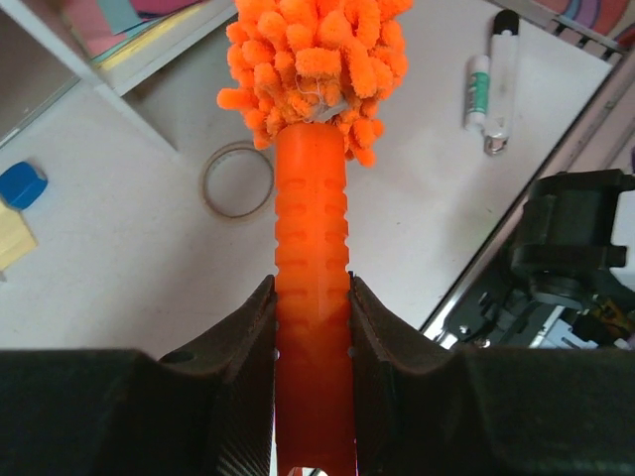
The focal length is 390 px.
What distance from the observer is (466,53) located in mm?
434

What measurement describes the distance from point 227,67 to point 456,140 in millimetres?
281

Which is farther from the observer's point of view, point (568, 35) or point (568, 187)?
point (568, 35)

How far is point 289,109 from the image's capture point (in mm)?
135

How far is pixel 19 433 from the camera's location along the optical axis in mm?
30

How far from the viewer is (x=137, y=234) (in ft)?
1.424

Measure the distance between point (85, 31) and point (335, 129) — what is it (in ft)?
1.033

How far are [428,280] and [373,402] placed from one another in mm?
325

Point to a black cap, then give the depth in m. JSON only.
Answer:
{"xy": [506, 22], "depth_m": 0.419}

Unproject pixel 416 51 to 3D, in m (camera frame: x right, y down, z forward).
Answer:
(0.112, -0.213, 0.443)

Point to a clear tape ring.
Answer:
[236,180]

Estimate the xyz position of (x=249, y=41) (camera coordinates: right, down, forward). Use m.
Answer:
(-0.023, -0.065, 0.128)

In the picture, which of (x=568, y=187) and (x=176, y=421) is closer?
(x=176, y=421)

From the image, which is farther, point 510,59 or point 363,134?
point 510,59

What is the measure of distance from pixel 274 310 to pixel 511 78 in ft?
1.346

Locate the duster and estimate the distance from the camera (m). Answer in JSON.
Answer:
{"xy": [311, 217], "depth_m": 0.131}

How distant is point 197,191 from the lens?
435mm

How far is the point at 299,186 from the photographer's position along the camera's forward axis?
0.436 feet

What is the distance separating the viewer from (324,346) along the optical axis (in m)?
0.123

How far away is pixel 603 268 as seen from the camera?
22.6 cm
